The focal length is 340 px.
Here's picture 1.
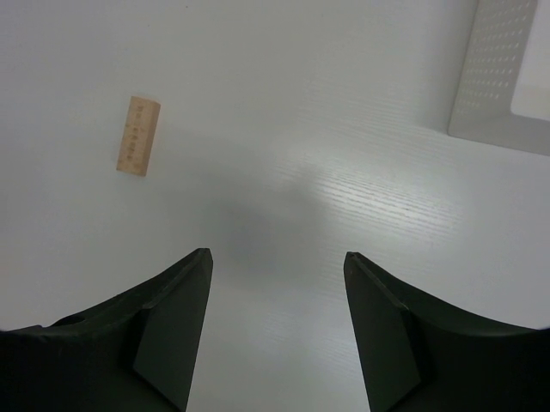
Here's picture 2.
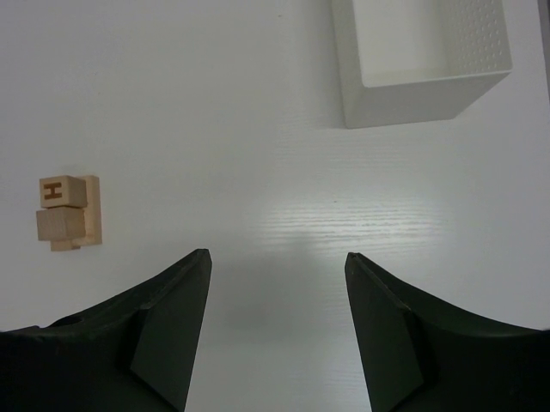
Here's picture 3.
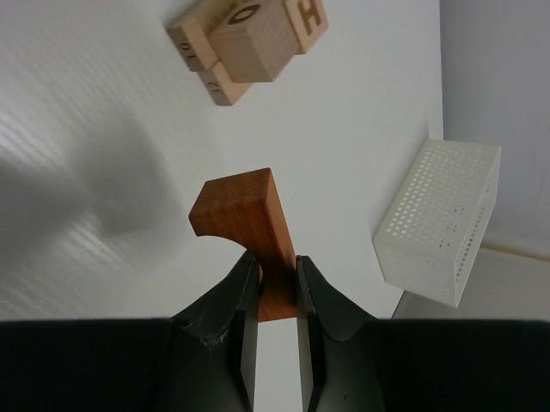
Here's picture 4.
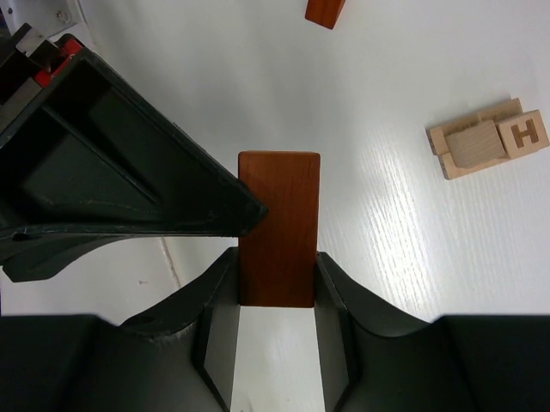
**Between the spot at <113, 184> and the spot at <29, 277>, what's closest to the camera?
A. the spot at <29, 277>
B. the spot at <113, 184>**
B

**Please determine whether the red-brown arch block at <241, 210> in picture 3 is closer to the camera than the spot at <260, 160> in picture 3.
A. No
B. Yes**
B

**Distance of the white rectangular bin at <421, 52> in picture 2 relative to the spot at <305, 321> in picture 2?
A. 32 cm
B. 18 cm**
A

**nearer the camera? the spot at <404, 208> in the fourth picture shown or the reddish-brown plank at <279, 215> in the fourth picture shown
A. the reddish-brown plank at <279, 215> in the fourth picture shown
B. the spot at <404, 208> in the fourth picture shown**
A

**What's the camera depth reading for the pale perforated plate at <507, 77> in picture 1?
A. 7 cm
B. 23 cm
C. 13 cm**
B

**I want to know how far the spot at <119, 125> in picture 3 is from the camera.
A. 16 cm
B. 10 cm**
A

